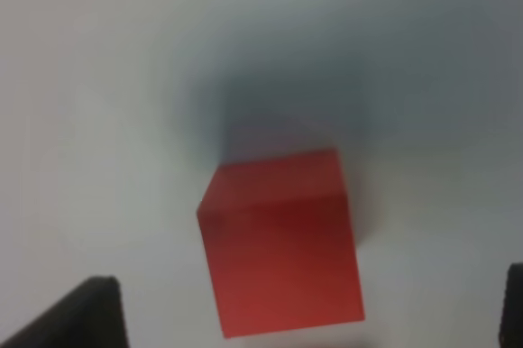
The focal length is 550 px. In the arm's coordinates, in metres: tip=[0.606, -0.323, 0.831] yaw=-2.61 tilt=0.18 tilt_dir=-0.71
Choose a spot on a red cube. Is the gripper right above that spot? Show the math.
Red cube: pixel (280, 243)
Where the gripper would land: (302, 243)
Offset right in the image ≈ -0.005 m
Offset up in the image ≈ -0.001 m
Image right, in the arm's axes = (cos(yaw), sin(yaw)) = (cos(-2.61), sin(-2.61)) = (-0.862, -0.507)
Image up, in the arm's axes = (-sin(yaw), cos(yaw)) = (0.507, -0.862)
Move = offset right × image right + offset up × image up = -0.005 × (-0.862, -0.507) + (-0.001) × (0.507, -0.862) = (0.004, 0.003) m
Goal = tip + move = (0.606, -0.323) + (0.004, 0.003) = (0.610, -0.320) m
Distance to move = √(0.004² + 0.003²) = 0.005 m
Lined up (within 0.02 m)? 0.005 < 0.02, so yes
